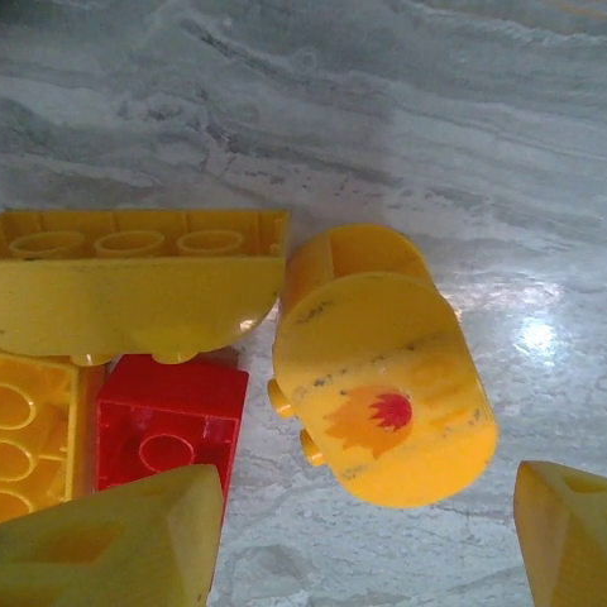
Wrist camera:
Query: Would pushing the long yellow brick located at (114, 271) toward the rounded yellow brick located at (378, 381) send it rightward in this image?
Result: yes
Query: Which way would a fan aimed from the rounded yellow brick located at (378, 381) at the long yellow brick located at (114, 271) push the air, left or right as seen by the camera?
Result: left
